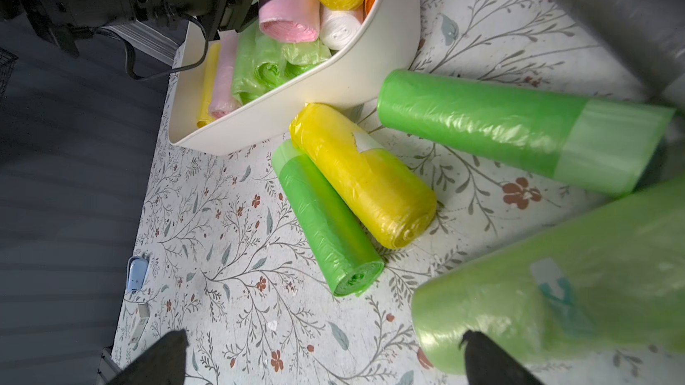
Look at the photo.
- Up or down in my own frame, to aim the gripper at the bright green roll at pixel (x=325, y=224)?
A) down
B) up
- A)
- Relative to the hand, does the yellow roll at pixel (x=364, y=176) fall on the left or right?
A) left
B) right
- B)
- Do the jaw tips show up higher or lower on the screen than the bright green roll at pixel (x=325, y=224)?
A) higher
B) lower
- B)
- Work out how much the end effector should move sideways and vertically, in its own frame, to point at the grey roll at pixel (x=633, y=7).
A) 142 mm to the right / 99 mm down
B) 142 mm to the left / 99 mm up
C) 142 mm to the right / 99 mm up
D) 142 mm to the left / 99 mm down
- C)
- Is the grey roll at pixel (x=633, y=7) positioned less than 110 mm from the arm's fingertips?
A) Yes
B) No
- B)
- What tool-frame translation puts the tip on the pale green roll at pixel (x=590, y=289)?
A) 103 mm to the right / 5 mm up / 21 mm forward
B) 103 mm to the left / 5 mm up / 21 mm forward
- A)
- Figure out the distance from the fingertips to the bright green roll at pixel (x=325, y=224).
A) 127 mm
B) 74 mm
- A)
